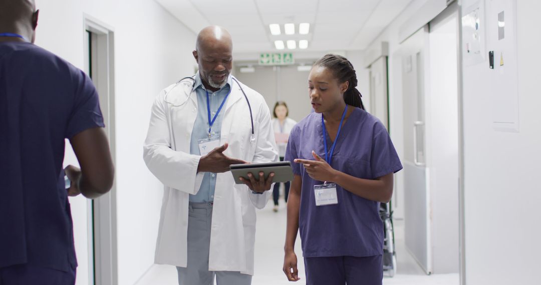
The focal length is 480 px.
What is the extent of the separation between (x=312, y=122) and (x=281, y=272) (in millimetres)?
2678

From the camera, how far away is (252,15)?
216 inches

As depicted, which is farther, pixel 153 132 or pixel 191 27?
pixel 191 27

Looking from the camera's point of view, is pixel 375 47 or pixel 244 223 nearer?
pixel 244 223

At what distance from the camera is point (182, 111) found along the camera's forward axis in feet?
6.06

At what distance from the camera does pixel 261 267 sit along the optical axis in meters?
4.39

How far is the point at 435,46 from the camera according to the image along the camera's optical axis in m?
4.07

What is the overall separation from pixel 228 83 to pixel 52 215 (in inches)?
39.0

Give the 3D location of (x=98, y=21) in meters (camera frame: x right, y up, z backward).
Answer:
(-1.10, 0.78, -3.07)

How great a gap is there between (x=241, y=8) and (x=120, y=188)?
251cm

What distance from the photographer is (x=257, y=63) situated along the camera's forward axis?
9180mm

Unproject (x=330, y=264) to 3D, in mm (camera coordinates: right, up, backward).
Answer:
(210, -428, -1677)

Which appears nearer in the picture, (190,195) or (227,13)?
(190,195)

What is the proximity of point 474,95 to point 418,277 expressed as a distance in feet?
5.79

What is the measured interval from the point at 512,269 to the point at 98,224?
2.58m

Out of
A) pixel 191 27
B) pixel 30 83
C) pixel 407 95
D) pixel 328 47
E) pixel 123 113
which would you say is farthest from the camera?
pixel 328 47

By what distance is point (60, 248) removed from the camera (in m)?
1.10

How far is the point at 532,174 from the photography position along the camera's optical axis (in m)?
2.20

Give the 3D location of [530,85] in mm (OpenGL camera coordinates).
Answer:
(1186, 259, -2188)

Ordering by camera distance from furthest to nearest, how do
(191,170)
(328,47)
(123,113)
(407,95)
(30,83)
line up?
(328,47) > (407,95) > (123,113) > (191,170) > (30,83)

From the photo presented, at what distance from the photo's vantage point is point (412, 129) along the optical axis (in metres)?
4.43

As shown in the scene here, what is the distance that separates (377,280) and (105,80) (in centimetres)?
240

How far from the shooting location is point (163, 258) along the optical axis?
182 centimetres
